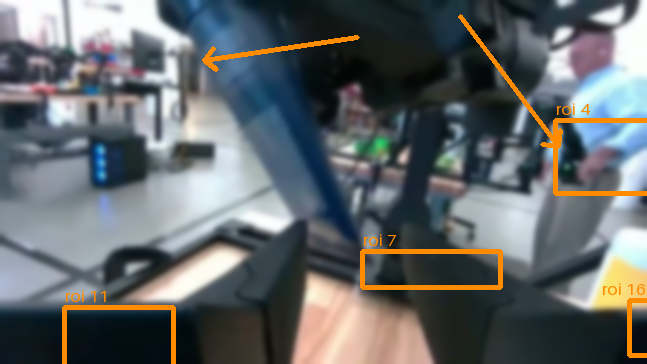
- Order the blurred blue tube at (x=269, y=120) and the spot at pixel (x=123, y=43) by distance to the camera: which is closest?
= blurred blue tube at (x=269, y=120)
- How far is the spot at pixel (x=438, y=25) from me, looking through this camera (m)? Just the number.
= 0.10
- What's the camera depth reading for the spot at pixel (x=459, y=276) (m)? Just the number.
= 0.07
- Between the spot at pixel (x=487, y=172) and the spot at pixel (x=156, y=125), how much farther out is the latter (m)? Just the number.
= 2.72
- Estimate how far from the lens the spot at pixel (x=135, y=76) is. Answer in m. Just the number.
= 3.83
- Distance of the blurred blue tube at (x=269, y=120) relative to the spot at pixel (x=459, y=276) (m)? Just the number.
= 0.06
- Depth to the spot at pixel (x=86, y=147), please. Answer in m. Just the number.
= 3.72
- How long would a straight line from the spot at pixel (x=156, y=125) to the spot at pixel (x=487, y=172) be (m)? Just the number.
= 4.34
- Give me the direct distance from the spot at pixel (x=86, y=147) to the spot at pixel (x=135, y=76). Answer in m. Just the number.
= 0.99
